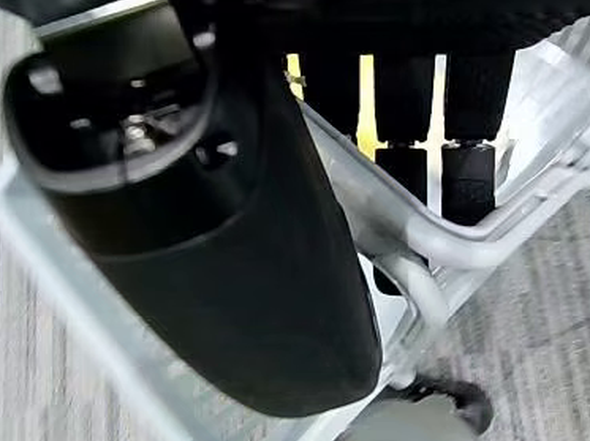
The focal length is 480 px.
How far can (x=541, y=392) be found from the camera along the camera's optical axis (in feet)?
1.836

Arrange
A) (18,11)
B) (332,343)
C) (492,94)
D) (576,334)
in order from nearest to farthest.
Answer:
(18,11), (332,343), (492,94), (576,334)

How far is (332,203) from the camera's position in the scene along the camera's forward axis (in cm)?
7.4

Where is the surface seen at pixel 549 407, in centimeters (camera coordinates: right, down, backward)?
(31.3, 23.0, -55.5)

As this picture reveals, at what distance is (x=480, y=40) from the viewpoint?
66 millimetres

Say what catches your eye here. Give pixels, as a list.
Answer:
- handle bar (394, 228)

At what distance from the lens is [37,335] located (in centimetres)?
74.3

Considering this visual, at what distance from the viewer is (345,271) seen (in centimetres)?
7.8

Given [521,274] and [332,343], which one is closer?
[332,343]

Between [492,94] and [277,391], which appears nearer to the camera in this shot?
[277,391]

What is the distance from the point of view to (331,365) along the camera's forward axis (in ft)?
0.282

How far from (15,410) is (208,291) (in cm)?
80.0

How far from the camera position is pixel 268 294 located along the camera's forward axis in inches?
2.75

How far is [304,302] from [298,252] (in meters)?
0.010

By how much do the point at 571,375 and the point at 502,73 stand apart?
58.4 centimetres

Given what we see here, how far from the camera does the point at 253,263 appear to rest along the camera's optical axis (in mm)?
65

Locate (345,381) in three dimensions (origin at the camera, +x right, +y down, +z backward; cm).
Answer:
(1.0, 3.1, -9.1)

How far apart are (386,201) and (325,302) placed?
0.146 feet
